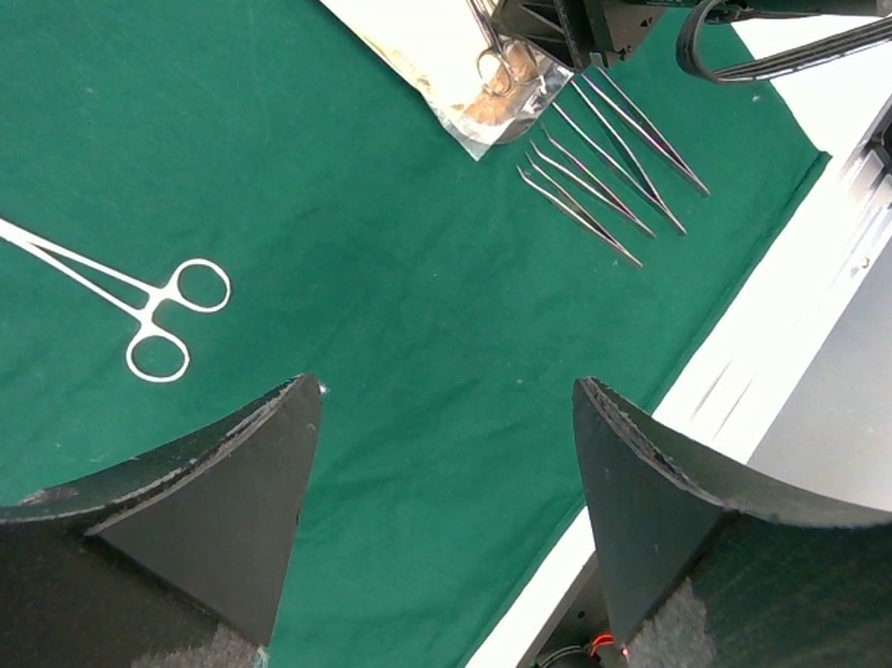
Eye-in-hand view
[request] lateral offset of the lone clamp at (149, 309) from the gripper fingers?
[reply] I'd say 16.9 centimeters to the left.
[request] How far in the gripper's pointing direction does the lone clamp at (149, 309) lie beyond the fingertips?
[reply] 11.8 centimeters forward.
